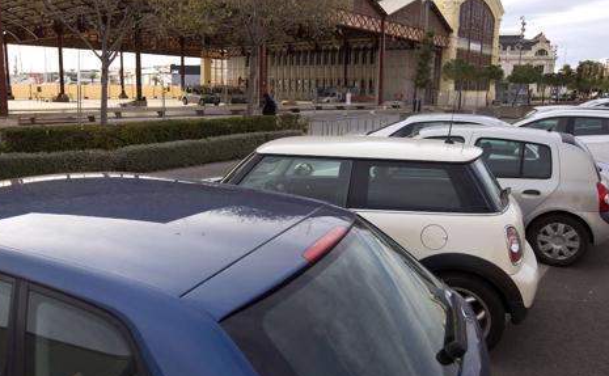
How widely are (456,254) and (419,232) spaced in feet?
0.96

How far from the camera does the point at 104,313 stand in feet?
4.31

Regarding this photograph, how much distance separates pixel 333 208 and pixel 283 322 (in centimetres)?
88

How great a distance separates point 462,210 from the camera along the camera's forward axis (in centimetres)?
380

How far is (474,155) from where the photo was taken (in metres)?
4.09

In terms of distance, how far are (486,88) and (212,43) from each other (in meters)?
34.3

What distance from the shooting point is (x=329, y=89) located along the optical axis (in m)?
53.8

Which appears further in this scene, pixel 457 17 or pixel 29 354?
pixel 457 17

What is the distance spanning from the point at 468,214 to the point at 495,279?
48 centimetres

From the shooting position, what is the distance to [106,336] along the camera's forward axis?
132 centimetres

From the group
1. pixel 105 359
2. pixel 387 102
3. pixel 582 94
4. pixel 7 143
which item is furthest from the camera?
pixel 582 94

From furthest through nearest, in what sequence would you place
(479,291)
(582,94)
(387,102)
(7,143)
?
(582,94)
(387,102)
(7,143)
(479,291)

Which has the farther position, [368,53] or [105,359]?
[368,53]

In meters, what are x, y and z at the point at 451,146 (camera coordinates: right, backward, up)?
(1.22, -4.33, 0.35)

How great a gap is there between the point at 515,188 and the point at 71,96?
5610cm

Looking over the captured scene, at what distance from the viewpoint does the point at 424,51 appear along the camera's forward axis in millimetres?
35752

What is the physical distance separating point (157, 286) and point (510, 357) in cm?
346

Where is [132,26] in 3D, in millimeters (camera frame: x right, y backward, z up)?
(-4978, -14564, 4676)

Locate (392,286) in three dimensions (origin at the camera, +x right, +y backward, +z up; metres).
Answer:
(0.33, -1.98, -0.37)

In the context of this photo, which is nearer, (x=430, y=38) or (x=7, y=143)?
(x=7, y=143)

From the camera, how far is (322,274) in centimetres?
164

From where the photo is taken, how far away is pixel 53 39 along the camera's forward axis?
4806 centimetres

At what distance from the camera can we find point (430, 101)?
175 ft
